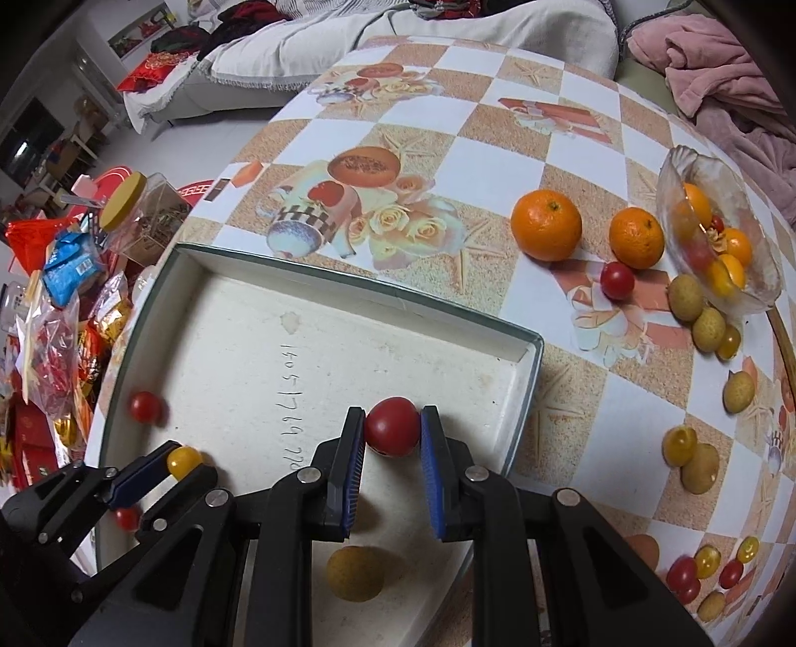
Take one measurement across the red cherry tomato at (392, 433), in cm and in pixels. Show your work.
Actual size ≈ 2.4 cm
Edges: (392, 397), (392, 456)
Size in the image = 456 - 397 = 59 px
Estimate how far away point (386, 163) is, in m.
0.186
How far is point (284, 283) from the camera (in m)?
0.152
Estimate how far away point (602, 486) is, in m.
0.111
